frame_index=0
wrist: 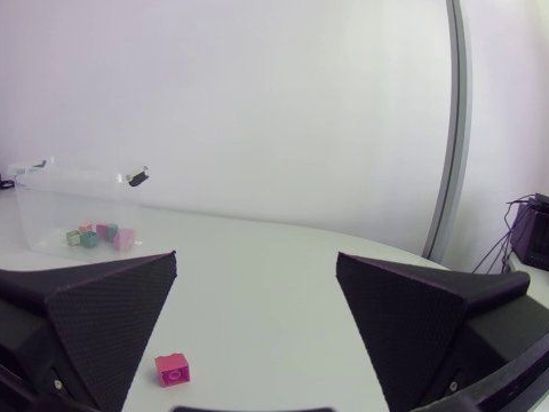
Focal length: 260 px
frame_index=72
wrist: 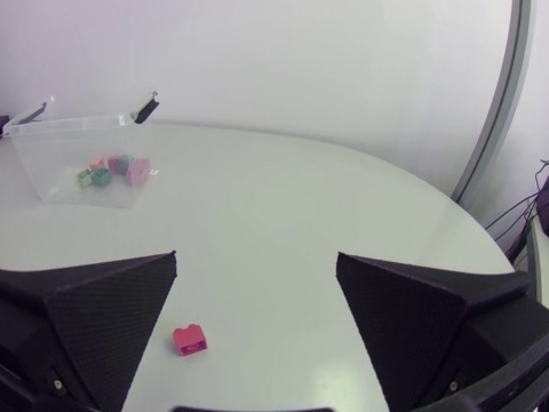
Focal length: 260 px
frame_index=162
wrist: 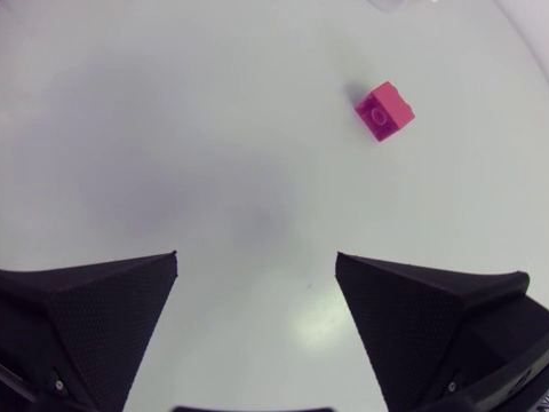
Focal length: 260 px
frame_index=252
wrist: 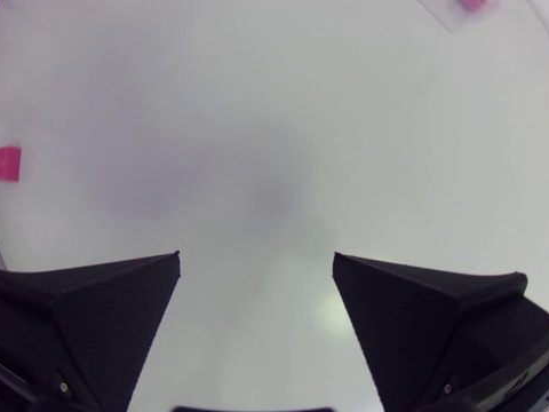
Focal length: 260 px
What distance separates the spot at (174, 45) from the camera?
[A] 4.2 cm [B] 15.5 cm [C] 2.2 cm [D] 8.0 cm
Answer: [B]
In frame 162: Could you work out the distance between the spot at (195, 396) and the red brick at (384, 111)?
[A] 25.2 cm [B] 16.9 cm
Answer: [A]
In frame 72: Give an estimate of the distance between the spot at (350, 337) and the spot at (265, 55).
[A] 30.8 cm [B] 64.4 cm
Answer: [B]
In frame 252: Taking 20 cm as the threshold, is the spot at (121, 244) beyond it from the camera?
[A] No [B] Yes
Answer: [A]
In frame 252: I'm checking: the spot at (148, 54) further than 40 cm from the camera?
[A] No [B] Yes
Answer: [A]
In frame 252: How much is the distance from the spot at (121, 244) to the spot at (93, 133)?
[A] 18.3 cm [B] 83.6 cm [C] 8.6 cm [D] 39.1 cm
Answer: [C]
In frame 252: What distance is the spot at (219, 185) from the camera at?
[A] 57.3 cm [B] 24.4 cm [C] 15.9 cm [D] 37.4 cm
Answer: [C]
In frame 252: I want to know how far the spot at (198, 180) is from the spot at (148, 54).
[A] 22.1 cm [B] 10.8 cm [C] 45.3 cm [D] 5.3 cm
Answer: [B]
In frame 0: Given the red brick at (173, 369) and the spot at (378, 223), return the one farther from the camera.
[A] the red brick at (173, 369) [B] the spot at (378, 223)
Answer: [B]
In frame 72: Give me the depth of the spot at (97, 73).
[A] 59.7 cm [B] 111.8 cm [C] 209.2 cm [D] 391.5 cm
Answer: [A]
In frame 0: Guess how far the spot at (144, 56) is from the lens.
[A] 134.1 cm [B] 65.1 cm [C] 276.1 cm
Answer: [B]
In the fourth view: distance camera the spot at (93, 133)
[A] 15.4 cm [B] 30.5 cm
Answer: [A]
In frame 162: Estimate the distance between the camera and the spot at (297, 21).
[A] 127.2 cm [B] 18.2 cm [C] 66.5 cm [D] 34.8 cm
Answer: [B]
